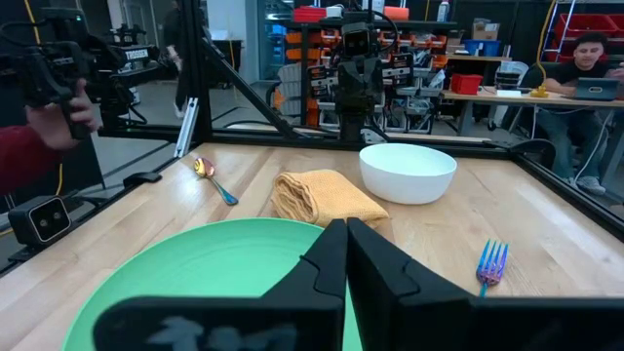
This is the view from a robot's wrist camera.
Question: To push the fork @ (490, 267) out of the shot without it ever being centred, should the camera turn right or left?
[1] left [2] right
Answer: [1]

Question: In a swap of the fork @ (490, 267) and the handle @ (230, 200), is the handle @ (230, 200)'s trip across the image toward the left or right?
[1] right [2] left
Answer: [1]

Question: Relative to the handle @ (230, 200), is a leftward gripper move in the camera view a move toward or away from it?
[1] away from [2] toward
Answer: [2]

